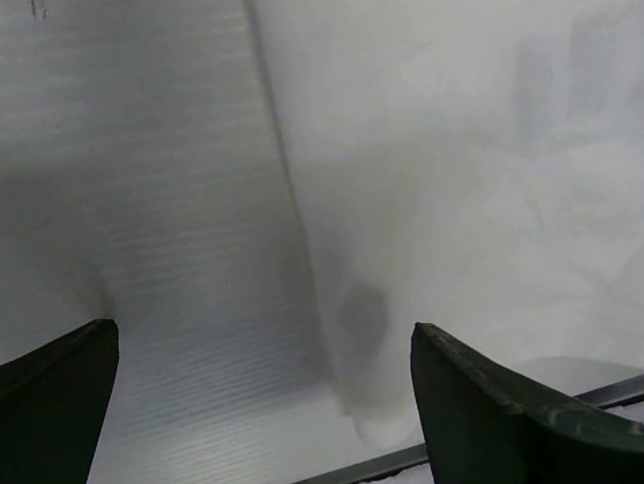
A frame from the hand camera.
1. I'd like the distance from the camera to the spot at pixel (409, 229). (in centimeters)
16.0 centimeters
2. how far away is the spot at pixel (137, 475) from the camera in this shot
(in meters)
0.187 meters
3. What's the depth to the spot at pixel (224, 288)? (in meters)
0.150 meters
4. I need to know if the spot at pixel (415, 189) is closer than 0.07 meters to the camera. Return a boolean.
false
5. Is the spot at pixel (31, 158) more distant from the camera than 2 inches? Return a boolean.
true
